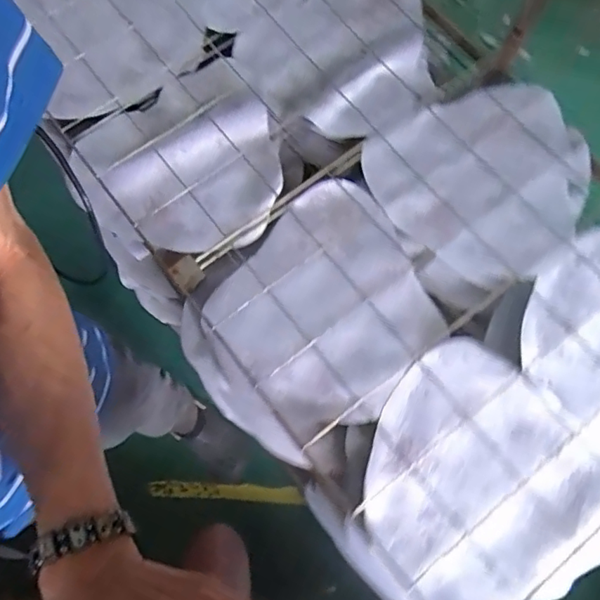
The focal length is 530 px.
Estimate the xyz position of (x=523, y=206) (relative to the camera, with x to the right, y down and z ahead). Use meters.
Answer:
(0.331, -0.139, 0.776)

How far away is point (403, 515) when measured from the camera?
2.128ft

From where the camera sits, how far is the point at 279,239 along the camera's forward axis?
783 millimetres

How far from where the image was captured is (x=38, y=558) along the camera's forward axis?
1.045 feet

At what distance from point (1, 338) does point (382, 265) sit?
0.51 metres

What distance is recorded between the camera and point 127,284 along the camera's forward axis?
3.549 feet

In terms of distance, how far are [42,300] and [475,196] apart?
616mm

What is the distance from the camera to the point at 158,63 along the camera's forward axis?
853 millimetres

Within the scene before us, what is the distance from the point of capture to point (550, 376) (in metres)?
0.70

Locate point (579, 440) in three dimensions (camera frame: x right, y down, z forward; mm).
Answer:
(358, 180, 673)

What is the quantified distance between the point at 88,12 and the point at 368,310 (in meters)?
0.68

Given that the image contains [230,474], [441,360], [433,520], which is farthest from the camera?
[230,474]

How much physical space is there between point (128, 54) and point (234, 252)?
402 mm

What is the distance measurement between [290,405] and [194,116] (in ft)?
1.58

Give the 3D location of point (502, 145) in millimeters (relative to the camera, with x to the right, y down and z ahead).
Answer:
(310, -236, 802)

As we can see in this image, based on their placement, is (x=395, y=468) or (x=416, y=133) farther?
(x=416, y=133)

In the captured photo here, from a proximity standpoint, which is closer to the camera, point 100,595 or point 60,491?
point 100,595

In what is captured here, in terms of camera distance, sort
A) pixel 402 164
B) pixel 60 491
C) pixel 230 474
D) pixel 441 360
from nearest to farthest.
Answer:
pixel 60 491 → pixel 441 360 → pixel 402 164 → pixel 230 474

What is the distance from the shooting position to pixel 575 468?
66.6 centimetres

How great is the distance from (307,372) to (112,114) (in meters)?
0.51

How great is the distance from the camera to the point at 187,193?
0.79 m

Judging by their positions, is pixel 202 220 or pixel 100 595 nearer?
pixel 100 595

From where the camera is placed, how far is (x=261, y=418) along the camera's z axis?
28.76 inches
